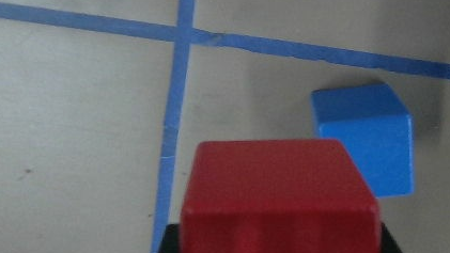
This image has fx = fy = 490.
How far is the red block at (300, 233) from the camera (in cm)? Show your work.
Actual size: about 4.9 cm
Opposite edges: (181, 233), (379, 233)
Apparent size = 379 - 181 = 198 px
Distance from the camera = focal length * actual size / apparent size = 490 * 4.9 / 198 = 12.1 cm
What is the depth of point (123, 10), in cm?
29.7
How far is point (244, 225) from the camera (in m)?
0.120
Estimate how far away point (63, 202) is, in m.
0.338
